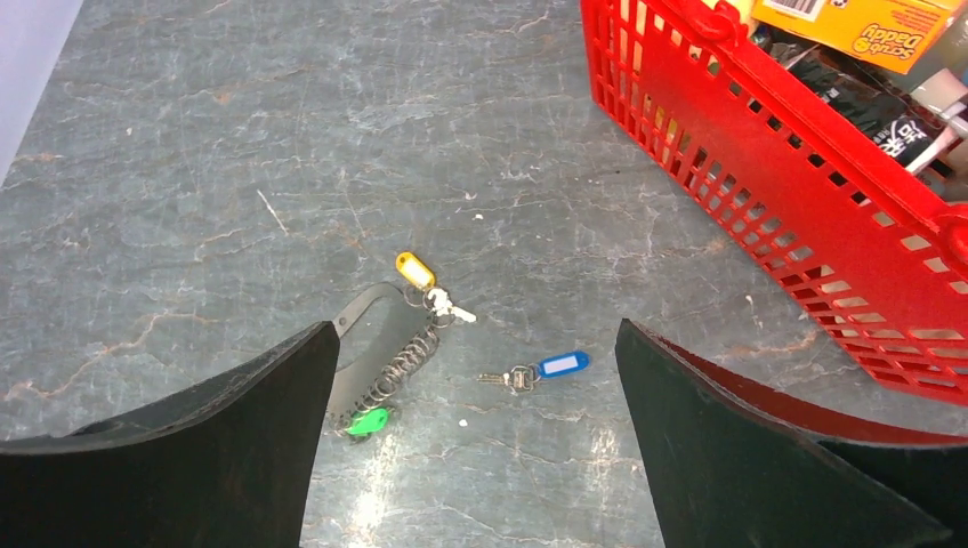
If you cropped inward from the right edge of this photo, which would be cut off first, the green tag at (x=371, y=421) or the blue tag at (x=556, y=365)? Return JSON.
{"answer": "the blue tag"}
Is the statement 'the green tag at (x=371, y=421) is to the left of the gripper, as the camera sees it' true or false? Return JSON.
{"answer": "true"}
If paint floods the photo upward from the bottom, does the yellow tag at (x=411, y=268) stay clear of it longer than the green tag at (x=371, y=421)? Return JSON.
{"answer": "yes"}
